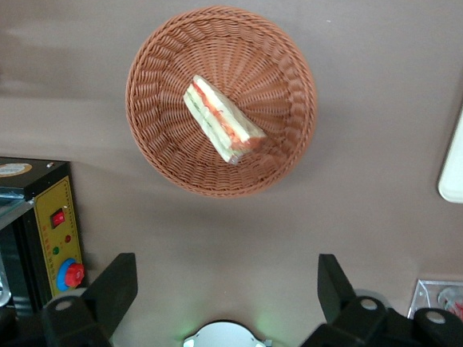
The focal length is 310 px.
Depth-wise, along the approach, the round reddish-brown wicker basket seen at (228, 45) lies in front of the fingers by 35 cm.
With respect to the gripper tips, the lateral displacement of the round reddish-brown wicker basket is 2 cm left.
